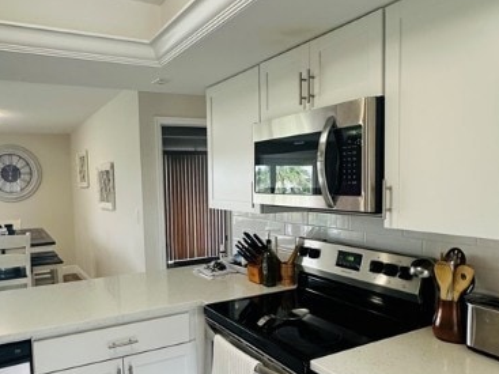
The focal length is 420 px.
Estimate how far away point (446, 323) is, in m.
1.50
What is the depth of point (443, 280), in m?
1.51
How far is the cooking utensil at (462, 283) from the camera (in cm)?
147.7
